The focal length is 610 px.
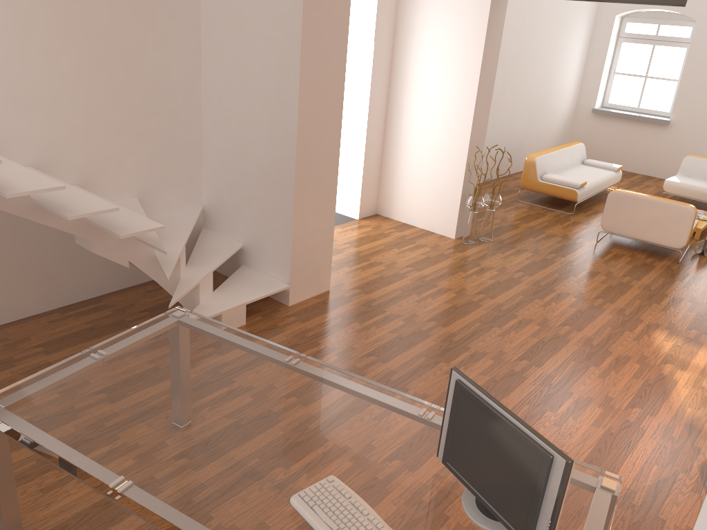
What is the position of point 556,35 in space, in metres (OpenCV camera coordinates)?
(3.28, -3.71, 9.91)

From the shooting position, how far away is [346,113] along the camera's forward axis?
276 inches

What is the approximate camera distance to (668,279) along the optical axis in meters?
6.27

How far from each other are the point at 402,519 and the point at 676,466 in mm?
2319

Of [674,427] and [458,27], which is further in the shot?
[458,27]

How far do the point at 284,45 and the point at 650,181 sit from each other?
8.34 metres

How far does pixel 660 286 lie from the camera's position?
6.09 metres

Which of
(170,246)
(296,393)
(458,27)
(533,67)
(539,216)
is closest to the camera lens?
(296,393)

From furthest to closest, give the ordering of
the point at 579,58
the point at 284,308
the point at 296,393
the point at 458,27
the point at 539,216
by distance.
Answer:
the point at 579,58 > the point at 539,216 > the point at 458,27 > the point at 284,308 > the point at 296,393

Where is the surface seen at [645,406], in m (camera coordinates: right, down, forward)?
(1.95, 0.94, 4.08)

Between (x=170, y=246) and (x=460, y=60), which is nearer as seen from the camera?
(x=170, y=246)

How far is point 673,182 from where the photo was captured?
907cm

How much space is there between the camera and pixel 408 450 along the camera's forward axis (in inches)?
90.9

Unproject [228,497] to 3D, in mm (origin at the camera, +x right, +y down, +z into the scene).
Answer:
(-411, 766, 2020)

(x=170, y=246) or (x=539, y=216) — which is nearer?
(x=170, y=246)

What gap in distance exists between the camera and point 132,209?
4.62 m

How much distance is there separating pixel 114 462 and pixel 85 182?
297 cm

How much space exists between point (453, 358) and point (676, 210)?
146 inches

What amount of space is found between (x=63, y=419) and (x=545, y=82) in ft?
31.6

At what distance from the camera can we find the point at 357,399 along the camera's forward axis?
2592 mm

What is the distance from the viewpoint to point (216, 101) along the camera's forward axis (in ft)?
16.3

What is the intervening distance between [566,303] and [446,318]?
1255 mm

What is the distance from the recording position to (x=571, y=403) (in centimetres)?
404
